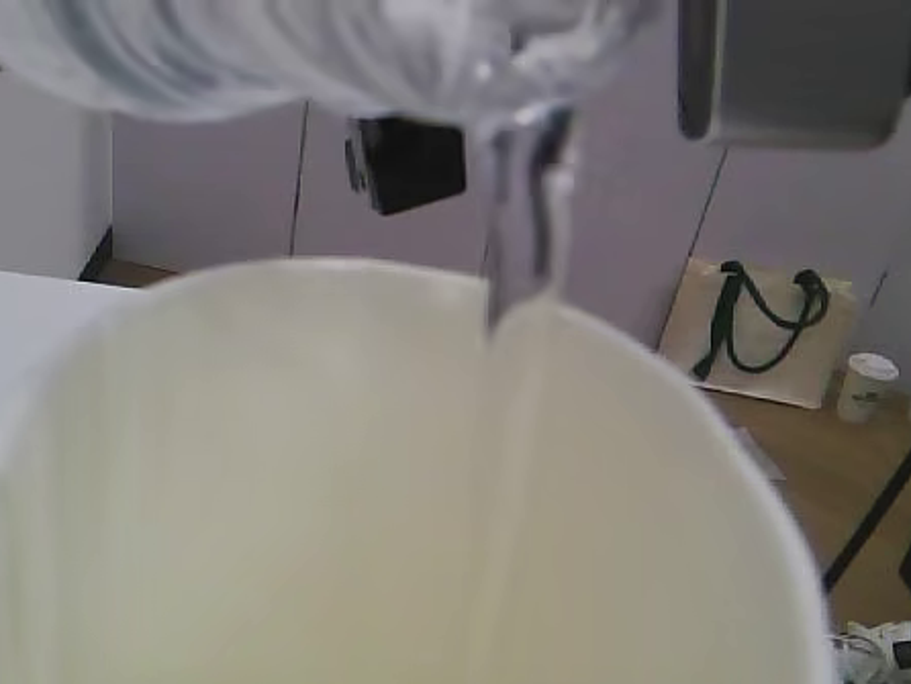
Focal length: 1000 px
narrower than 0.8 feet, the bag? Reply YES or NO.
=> NO.
